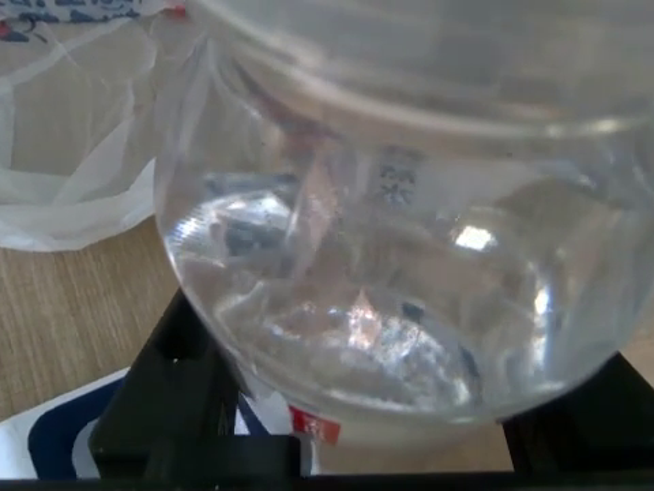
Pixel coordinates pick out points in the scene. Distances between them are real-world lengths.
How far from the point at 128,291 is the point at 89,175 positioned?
77 millimetres

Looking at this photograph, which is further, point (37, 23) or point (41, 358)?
point (37, 23)

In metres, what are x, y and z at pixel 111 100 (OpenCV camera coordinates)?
(-0.153, -0.103, 0.311)

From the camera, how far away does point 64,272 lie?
0.263 meters

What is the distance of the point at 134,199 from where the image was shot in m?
0.242

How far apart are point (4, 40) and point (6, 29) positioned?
1.0 centimetres

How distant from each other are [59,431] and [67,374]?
7.4 centimetres

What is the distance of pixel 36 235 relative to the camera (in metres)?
0.195

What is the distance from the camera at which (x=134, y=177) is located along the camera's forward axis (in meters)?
0.287

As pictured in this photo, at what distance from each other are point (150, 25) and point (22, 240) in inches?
10.11

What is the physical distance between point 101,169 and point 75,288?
76 mm

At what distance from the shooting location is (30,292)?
0.249m

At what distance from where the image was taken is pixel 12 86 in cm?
27.9

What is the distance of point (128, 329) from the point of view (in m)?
0.270

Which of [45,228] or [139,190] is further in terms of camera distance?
[139,190]

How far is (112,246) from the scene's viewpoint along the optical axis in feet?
0.935

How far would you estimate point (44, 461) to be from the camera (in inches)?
6.65

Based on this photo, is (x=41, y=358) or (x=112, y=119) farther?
(x=112, y=119)

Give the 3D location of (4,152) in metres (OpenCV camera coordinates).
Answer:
(-0.191, -0.056, 0.258)

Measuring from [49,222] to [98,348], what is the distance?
9.1 centimetres

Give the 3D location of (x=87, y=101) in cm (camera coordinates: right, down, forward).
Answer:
(-16.5, -9.9, 30.2)
